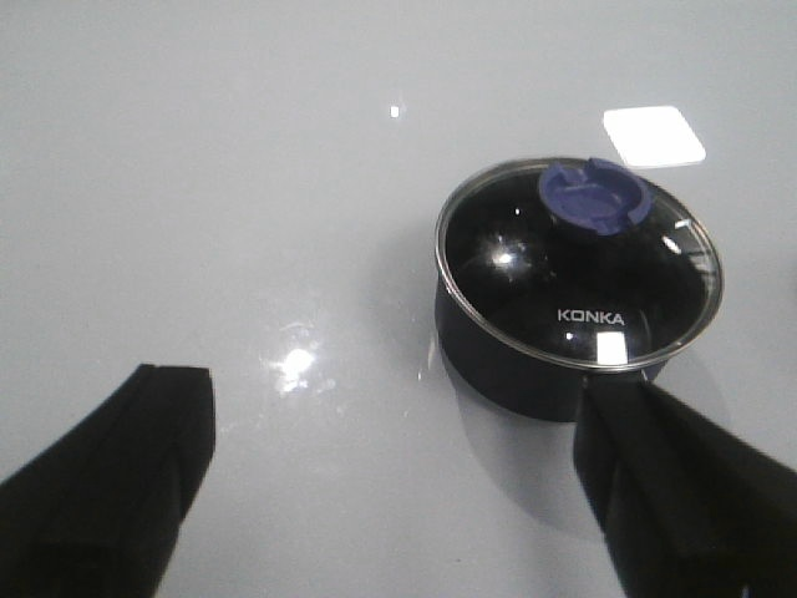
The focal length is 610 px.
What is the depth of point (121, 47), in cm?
65.7
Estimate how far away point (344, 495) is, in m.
0.366
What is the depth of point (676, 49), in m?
0.677
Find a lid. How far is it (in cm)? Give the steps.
Location: (568, 256)
Edge pixels: (438, 264), (719, 264)
Span in the image = 719 - 438 = 281 px
True span ≈ 16.9 cm
Depth = focal length × true span / span in the image = 610 × 16.9 / 281 = 36.7 cm
